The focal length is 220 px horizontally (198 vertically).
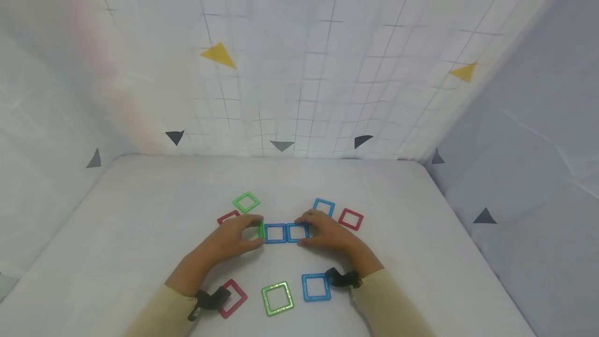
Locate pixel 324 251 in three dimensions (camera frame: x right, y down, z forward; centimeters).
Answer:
(6.8, 19.6, 48.6)

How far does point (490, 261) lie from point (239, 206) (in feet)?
2.08

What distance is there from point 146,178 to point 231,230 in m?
0.40

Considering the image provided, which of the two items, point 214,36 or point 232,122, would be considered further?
point 232,122

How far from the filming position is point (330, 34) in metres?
0.45

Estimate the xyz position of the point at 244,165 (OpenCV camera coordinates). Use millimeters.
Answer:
(-161, -18, 731)

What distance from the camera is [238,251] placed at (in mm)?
428

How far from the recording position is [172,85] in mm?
525

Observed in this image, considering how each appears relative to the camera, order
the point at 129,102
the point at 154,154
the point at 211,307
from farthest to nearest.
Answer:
the point at 154,154 → the point at 129,102 → the point at 211,307

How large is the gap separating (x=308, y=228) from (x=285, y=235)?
0.06 meters

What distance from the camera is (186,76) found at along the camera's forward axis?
0.51 metres

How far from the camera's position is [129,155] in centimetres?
69.9

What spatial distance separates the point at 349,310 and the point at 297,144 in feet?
1.60

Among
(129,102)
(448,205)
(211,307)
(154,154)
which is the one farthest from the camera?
(154,154)

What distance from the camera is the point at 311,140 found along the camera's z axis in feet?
2.28

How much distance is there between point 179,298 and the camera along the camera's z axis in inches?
14.17

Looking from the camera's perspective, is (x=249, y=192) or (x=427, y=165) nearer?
(x=249, y=192)

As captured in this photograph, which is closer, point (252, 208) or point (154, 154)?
point (252, 208)

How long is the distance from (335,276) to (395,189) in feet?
1.21

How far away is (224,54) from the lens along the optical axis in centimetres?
47.5

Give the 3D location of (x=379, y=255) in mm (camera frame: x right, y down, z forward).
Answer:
(207, 225, 531)

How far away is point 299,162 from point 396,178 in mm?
322

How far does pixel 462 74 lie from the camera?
0.52 metres
